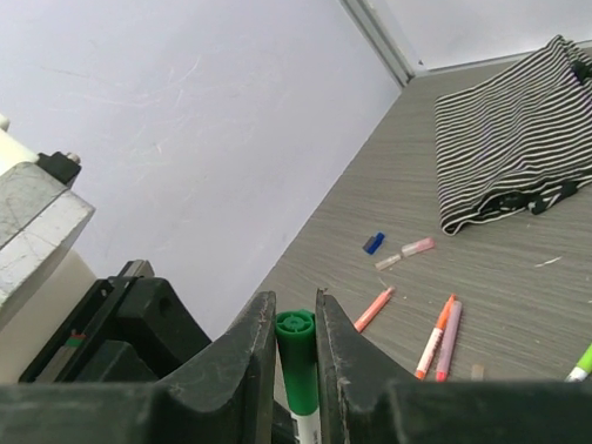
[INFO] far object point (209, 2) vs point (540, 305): point (209, 2)
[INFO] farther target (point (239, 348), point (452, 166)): point (452, 166)
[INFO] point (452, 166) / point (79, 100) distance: 51.7 centimeters
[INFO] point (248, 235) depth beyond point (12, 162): 68.0 centimeters
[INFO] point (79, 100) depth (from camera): 64.7 centimeters
